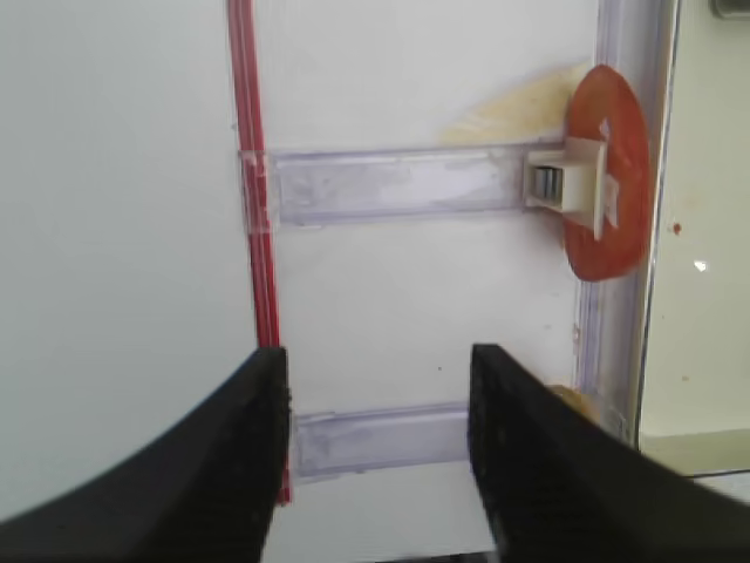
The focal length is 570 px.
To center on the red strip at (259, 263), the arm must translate left.
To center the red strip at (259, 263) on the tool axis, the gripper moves 5.6 centimeters to the left and 3.5 centimeters down.
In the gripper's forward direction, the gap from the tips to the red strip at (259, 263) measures 15.5 centimeters.
